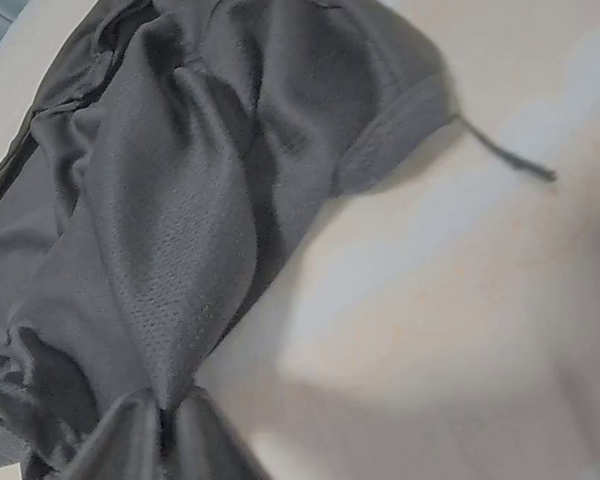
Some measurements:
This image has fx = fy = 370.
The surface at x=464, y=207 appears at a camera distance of 9.6 cm.
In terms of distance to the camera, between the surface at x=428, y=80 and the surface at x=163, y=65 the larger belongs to the surface at x=163, y=65.
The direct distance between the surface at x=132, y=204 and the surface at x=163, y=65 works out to 5.8 cm.
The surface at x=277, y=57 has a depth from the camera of 10.6 cm.
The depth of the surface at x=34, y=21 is 53.4 cm.
